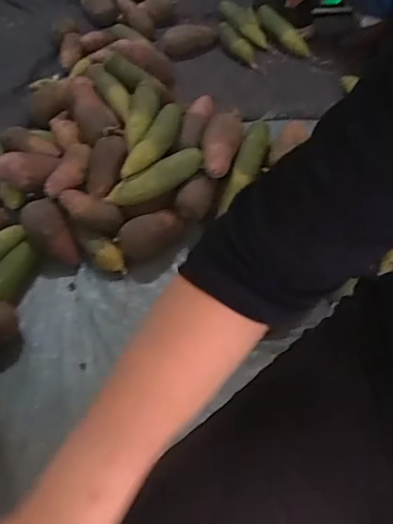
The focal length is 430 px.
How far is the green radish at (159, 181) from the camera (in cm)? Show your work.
Opposite edges: (110, 202), (201, 155)
Physical size ≈ 20.0 cm
Size in the image = sqrt((201 - 110)^2 + (202 - 155)^2) = 102 px
Depth = focal length * physical size / size in the image = 430 * 20.0 / 102 = 84.3 cm
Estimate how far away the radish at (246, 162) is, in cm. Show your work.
Opposite edges: (261, 120), (221, 215)
Physical size ≈ 20.8 cm
Size in the image = sqrt((261 - 221)^2 + (215 - 120)^2) = 103 px
Depth = focal length * physical size / size in the image = 430 * 20.8 / 103 = 86.8 cm
